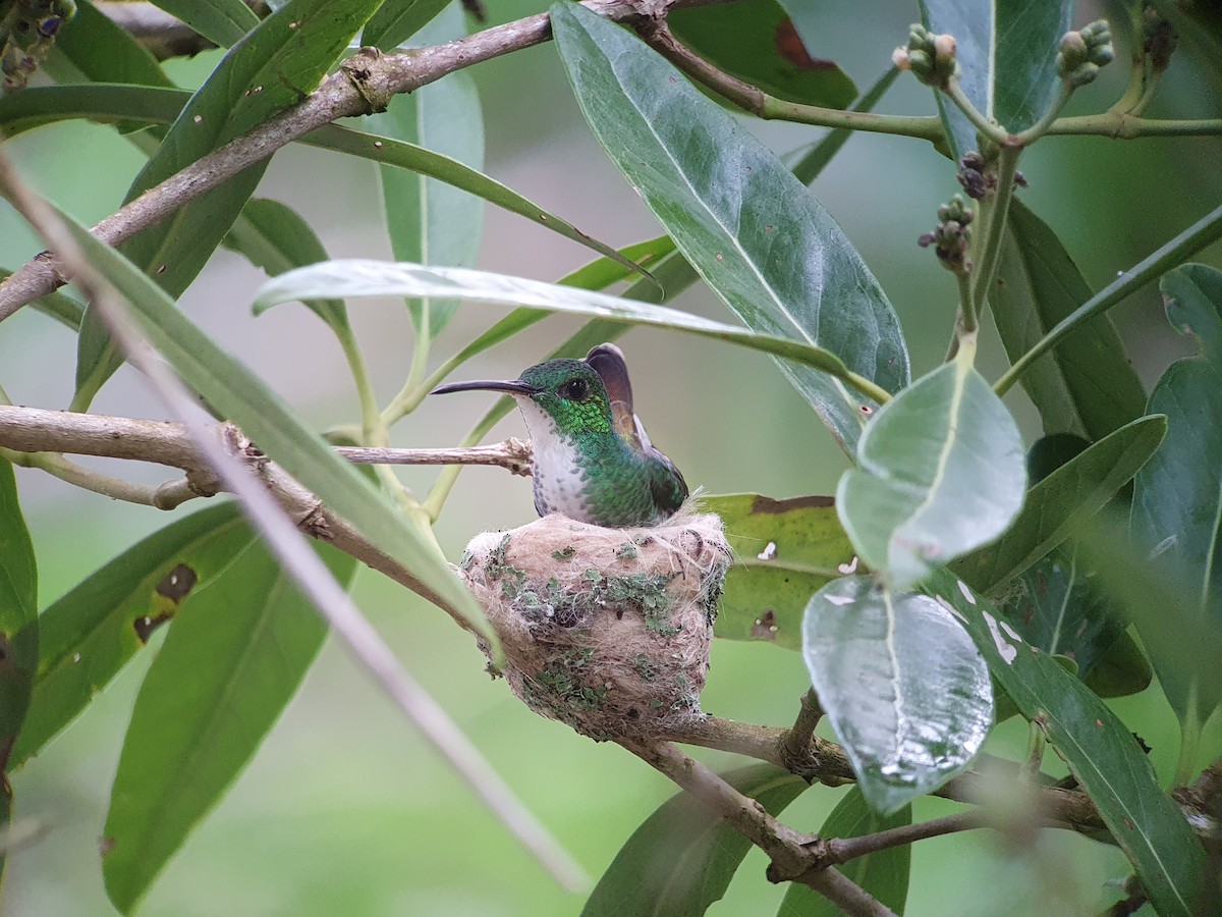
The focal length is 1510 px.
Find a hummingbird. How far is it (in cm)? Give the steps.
Location: (589, 441)
Endpoints: (531, 368), (658, 522)
Size in the image = sqrt((658 - 531)**2 + (522 - 368)**2) = 200 px
Actual size ~ 3.2 cm
Distance from the camera = focal length * actual size / size in the image = 1510 * 3.2 / 200 = 24.2 cm
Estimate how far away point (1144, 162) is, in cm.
30.7
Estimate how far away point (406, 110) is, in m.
0.244
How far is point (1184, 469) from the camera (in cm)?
19.8
